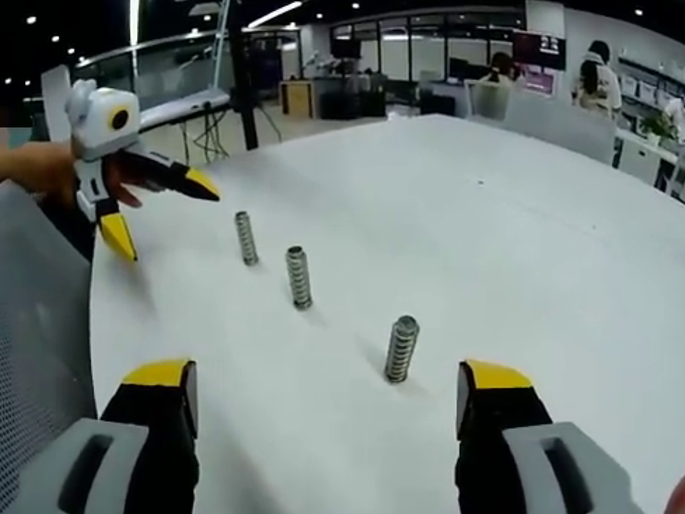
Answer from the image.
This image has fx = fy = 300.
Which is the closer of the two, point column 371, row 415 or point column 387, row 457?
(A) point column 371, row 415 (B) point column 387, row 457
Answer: B
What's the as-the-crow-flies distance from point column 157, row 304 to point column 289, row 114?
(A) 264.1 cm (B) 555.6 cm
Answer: B
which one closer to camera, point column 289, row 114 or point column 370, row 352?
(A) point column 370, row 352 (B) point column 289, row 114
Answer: A
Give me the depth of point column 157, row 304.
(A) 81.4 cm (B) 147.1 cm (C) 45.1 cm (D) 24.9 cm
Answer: D
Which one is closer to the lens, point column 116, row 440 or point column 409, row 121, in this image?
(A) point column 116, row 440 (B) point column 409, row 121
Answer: A
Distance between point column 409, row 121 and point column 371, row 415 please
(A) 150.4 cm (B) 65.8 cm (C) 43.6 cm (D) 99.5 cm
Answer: D
